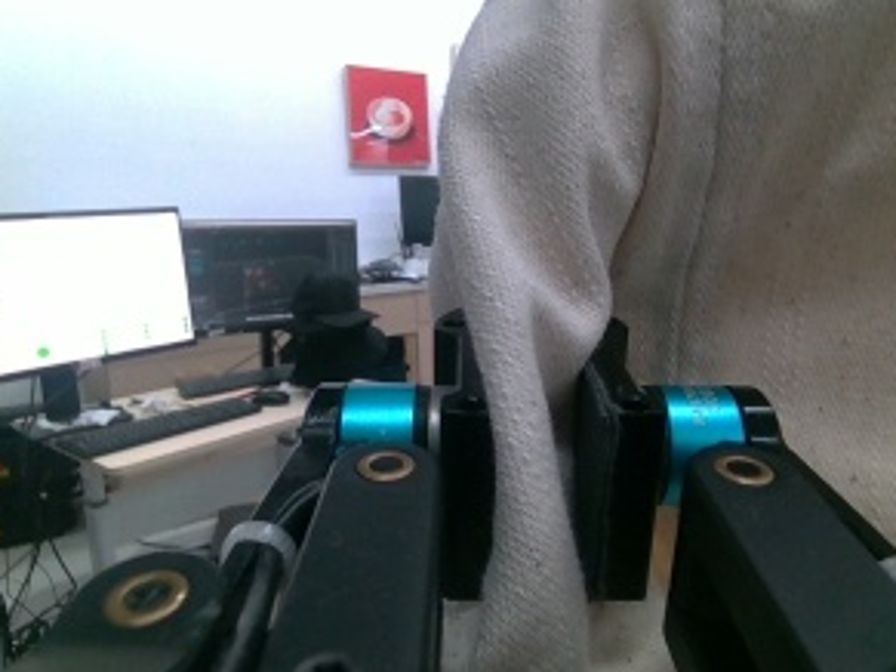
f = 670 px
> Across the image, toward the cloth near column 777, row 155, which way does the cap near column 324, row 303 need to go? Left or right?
right
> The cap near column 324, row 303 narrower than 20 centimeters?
yes
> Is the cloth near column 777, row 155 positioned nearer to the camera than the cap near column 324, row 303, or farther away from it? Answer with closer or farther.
closer
